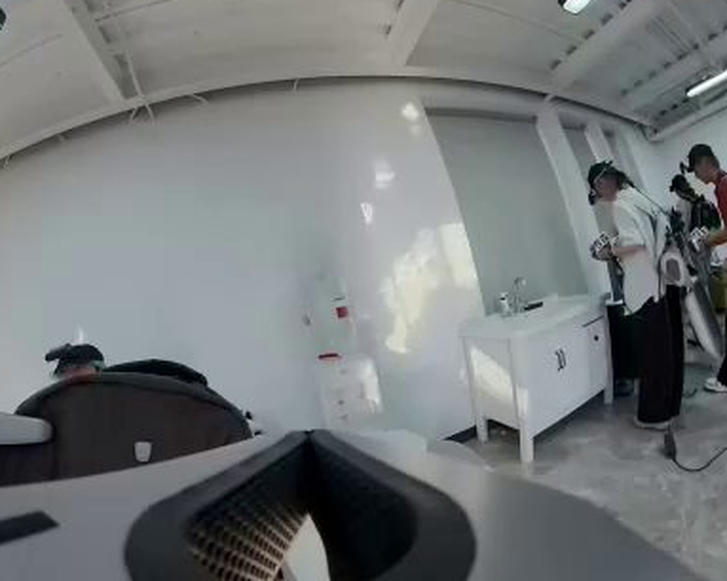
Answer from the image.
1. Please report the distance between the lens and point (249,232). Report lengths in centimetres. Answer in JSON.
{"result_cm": 157}
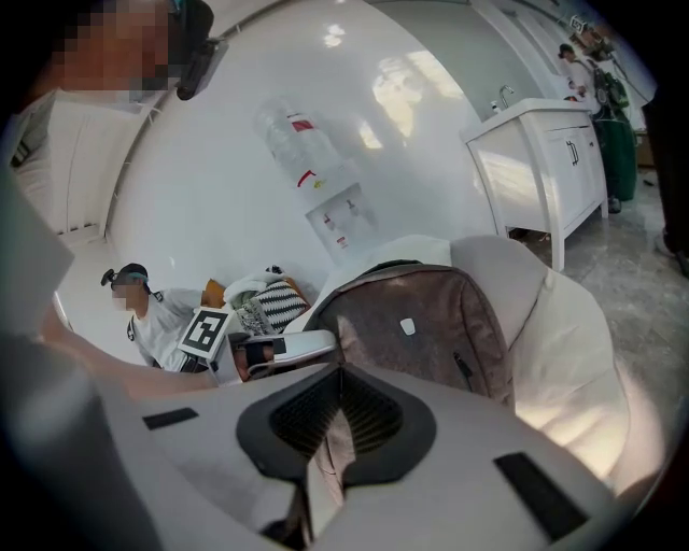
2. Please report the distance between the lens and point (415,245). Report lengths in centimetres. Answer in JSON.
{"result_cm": 46}
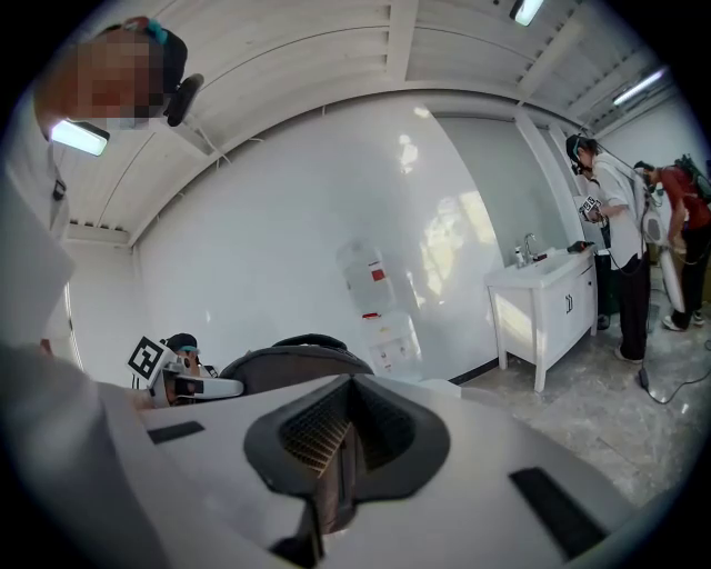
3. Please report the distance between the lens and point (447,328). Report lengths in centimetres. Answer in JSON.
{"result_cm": 116}
